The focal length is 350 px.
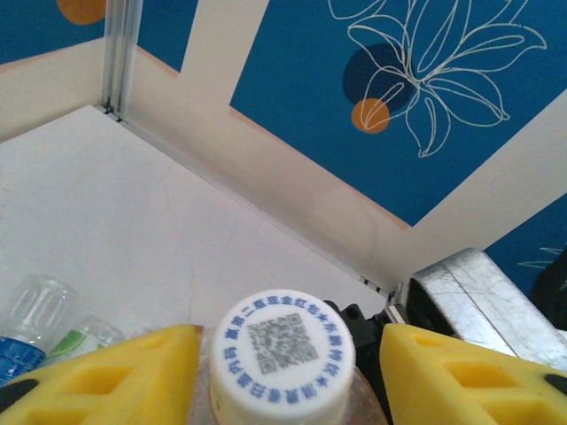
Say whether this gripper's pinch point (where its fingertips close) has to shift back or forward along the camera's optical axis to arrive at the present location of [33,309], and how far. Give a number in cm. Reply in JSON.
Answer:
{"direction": "forward", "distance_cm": 27.5}

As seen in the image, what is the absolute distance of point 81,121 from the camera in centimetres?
64.1

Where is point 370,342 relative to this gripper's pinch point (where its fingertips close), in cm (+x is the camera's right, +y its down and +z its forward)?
(3.7, 2.3, 6.1)

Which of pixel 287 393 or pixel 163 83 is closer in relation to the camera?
pixel 287 393

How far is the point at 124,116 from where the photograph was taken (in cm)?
74.9

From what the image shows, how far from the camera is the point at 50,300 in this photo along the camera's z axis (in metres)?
0.381

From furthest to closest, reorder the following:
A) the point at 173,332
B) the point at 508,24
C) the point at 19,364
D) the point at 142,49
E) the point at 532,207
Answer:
the point at 142,49 > the point at 532,207 > the point at 508,24 > the point at 19,364 > the point at 173,332

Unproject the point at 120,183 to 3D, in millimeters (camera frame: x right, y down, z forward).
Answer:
(-280, -48, 592)

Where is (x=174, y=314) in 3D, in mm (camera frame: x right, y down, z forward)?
(-155, 146, 493)

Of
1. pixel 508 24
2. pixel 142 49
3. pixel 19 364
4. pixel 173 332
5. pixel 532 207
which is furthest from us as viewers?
pixel 142 49

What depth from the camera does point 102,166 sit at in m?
0.600

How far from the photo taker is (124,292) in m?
0.482

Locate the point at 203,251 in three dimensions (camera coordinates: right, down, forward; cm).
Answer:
(-13.4, 6.5, 57.9)

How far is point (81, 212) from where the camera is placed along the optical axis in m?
0.530

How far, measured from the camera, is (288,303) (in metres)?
0.079

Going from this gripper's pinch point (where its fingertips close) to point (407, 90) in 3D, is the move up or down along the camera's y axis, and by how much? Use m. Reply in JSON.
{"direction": "up", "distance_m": 0.219}

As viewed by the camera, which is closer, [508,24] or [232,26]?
[508,24]

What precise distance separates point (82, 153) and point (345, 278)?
1.726ft

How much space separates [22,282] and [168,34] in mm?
461

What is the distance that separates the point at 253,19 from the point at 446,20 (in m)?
0.284

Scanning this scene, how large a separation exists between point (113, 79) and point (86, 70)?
6.1 centimetres

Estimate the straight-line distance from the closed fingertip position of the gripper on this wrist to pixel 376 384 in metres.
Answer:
0.090

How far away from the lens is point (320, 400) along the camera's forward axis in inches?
2.48

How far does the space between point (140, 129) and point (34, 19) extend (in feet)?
0.941

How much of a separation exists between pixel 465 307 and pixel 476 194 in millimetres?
548

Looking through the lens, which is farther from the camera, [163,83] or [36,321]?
[163,83]

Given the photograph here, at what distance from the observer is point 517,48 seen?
448 millimetres
